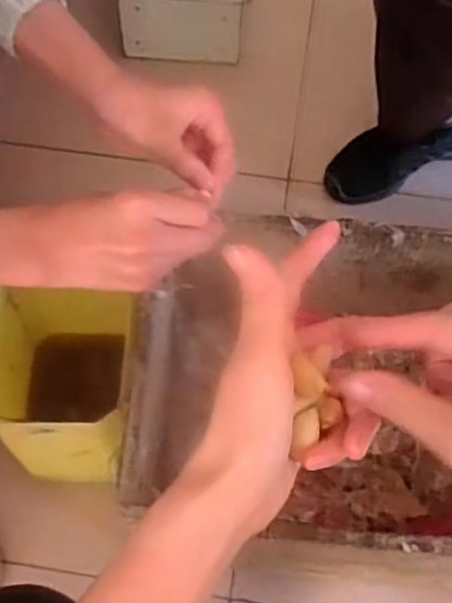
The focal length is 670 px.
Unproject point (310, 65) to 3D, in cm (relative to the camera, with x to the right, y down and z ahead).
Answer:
(13.9, -38.6, 114.4)

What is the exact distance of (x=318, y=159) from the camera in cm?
103.4

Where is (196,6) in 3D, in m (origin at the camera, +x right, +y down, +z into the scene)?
(-0.046, -0.445, 1.061)

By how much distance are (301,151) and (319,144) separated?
0.031 meters

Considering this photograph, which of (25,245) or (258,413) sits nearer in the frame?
(258,413)

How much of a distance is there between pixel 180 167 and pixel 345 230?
29.8 cm

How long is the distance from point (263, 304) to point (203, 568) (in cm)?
11.0

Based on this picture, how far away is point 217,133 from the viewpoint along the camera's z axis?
18.62 inches

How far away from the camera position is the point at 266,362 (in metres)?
0.271

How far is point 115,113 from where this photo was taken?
1.528 feet

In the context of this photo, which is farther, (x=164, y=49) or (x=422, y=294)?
(x=164, y=49)

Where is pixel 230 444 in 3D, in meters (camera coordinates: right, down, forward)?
(0.002, 0.058, 0.269)

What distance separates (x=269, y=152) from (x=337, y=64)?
21.4cm

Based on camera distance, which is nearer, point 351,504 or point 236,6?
point 351,504

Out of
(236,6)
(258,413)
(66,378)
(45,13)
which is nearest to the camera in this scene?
(258,413)

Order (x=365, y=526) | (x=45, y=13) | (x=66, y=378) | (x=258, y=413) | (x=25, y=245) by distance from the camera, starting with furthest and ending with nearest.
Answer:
(x=66, y=378)
(x=365, y=526)
(x=45, y=13)
(x=25, y=245)
(x=258, y=413)

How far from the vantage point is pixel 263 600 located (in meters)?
0.704

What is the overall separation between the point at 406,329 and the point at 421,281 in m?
0.462

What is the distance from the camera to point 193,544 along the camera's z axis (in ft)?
0.845

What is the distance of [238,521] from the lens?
0.873 feet

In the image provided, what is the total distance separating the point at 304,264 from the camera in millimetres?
329

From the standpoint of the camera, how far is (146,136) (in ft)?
1.507

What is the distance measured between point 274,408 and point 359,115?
0.876 m
